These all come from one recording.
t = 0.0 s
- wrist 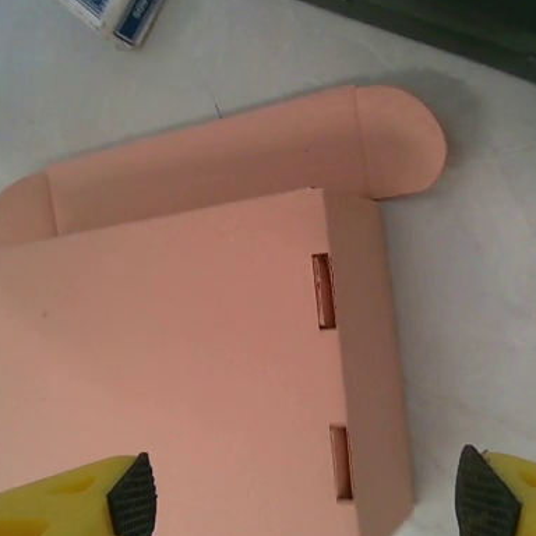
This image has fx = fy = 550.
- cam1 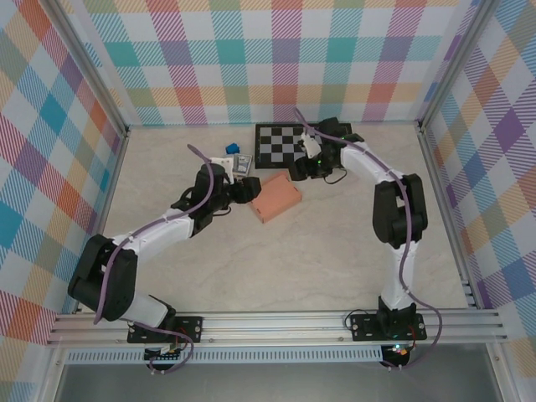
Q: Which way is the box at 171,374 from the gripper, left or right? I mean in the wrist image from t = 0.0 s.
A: Left!
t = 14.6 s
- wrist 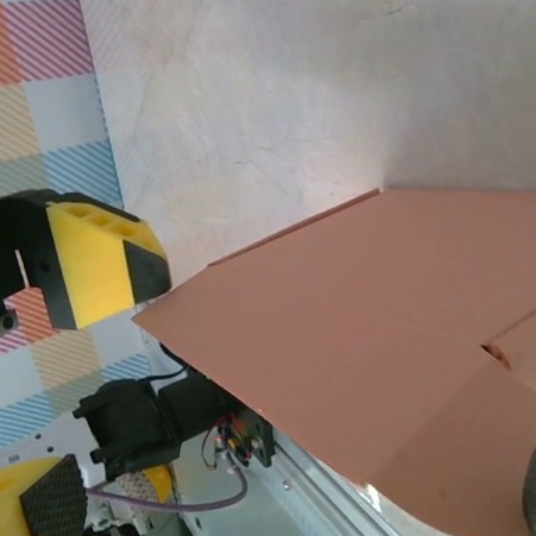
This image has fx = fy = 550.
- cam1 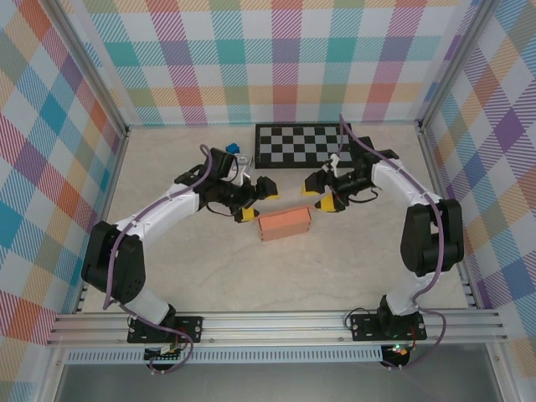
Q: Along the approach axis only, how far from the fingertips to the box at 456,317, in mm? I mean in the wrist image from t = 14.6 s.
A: Roughly 55 millimeters.
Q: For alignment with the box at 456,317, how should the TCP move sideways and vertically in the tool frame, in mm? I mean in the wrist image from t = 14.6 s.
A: 40 millimeters right and 0 millimeters up, roughly.
